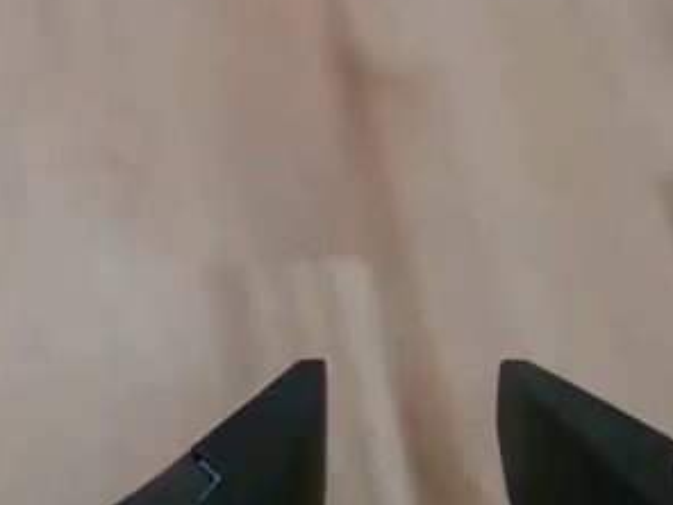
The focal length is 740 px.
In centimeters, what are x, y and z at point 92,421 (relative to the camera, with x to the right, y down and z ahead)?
(-5.1, 3.6, 15.6)

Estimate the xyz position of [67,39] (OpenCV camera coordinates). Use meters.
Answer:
(-0.069, -0.055, 0.193)

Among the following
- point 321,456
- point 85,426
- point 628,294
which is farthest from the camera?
point 628,294

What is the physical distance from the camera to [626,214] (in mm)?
213

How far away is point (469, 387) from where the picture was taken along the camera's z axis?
17.9 centimetres

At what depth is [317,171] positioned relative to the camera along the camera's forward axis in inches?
7.64

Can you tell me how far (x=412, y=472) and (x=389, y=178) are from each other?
0.077m

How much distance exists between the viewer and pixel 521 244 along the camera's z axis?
20.0 cm

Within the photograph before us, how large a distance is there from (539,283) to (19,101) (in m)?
0.140

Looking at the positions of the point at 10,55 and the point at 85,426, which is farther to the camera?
the point at 10,55

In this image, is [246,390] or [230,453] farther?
[246,390]

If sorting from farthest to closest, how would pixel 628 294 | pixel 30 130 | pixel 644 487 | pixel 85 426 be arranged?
pixel 628 294 → pixel 30 130 → pixel 85 426 → pixel 644 487

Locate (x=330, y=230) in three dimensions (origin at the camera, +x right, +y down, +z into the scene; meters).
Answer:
(-0.001, -0.005, 0.188)

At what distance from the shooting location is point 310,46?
0.691 feet

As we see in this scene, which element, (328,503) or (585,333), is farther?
(585,333)

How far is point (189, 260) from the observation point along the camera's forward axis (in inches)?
6.92

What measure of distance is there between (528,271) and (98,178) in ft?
0.369

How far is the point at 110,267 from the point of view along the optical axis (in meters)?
0.171

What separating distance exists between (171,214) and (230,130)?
2.9 cm

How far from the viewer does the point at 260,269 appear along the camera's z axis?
0.179 m

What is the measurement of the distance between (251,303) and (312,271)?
0.018m

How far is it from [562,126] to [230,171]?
0.102 m

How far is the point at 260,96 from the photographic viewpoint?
20.0 centimetres
